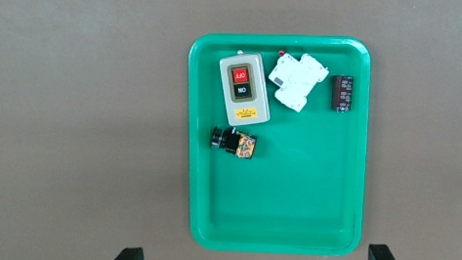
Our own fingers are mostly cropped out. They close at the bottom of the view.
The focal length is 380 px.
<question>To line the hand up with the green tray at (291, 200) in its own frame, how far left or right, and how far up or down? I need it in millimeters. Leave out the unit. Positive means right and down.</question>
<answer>(24, 121)</answer>
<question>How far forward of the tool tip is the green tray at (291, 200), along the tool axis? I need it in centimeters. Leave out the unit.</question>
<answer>43</answer>
